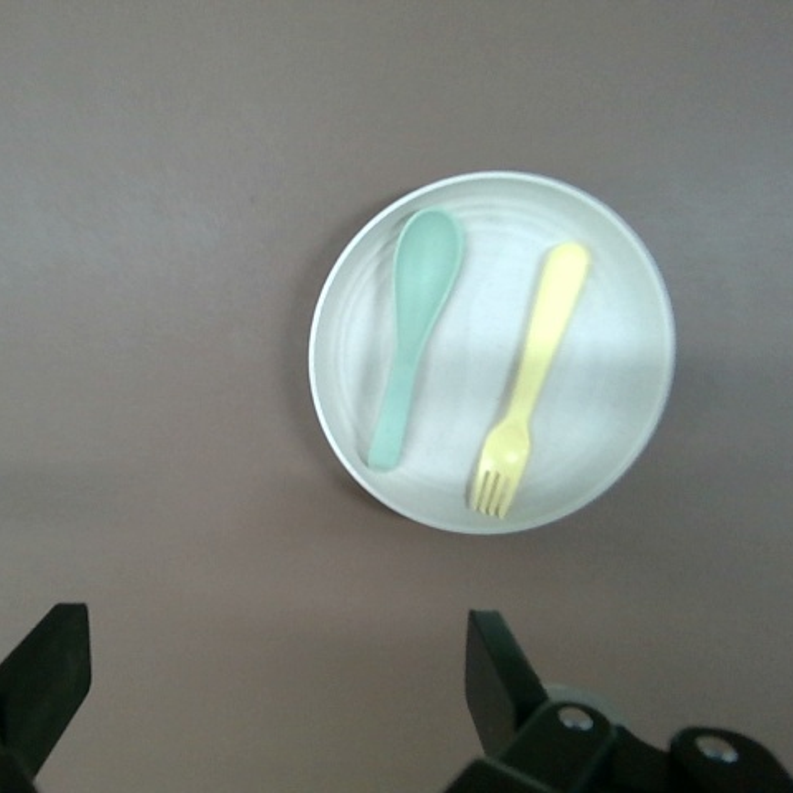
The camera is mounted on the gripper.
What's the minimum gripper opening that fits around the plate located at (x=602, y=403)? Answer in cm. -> 20.5 cm
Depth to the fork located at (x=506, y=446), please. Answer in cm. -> 37.8 cm
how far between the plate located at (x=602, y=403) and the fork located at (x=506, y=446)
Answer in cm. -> 6.3 cm
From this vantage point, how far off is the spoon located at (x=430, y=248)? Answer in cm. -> 35.4 cm
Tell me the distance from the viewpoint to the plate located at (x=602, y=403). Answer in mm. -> 378 mm
